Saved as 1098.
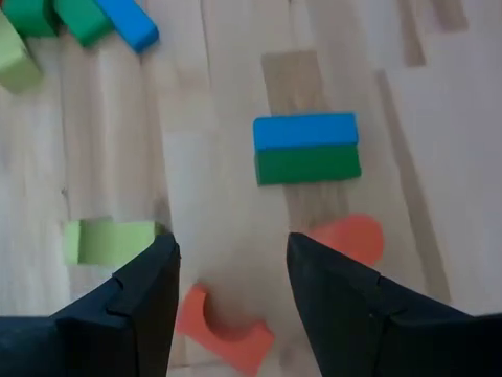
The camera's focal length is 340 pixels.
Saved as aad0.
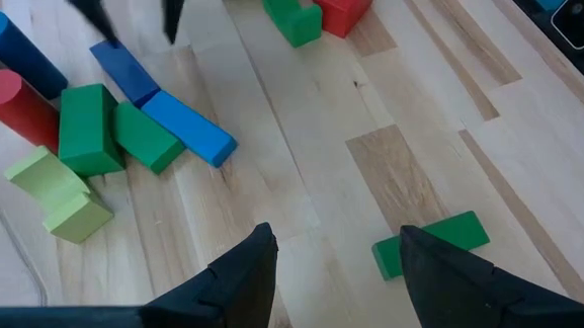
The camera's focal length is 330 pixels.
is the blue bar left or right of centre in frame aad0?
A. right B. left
B
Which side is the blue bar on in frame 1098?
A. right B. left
A
